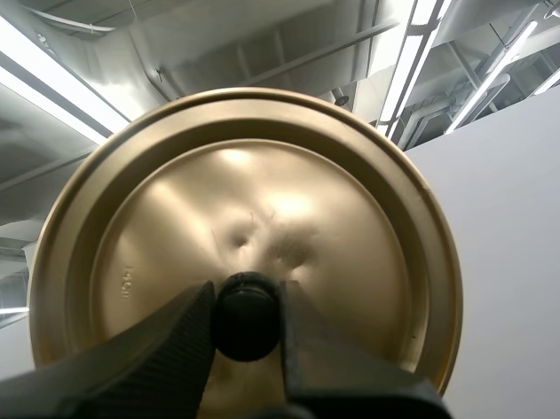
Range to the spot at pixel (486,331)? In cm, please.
42.6
